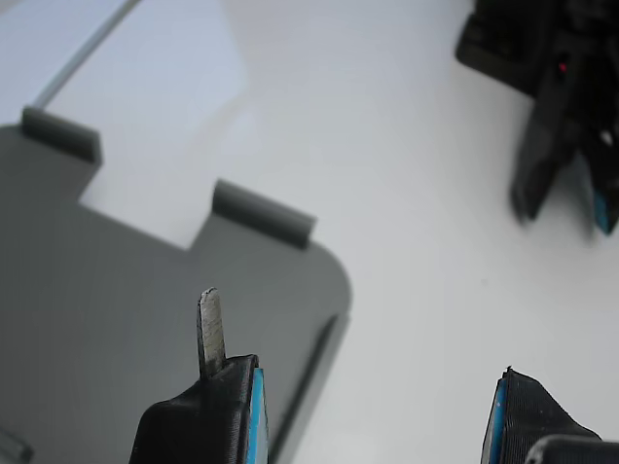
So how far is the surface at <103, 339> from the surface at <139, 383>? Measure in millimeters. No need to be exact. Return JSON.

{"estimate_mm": 28}

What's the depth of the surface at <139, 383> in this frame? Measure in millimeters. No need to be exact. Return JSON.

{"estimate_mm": 295}

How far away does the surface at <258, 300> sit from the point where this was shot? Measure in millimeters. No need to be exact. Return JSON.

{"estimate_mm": 325}

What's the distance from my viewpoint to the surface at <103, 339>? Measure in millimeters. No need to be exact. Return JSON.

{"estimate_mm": 301}

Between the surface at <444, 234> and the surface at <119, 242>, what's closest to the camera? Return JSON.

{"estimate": "surface at <119, 242>"}

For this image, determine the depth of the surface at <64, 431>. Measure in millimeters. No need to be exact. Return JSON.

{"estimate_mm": 274}

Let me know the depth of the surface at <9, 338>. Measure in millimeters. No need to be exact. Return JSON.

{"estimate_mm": 289}

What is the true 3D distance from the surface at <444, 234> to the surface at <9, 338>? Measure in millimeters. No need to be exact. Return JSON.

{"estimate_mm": 271}

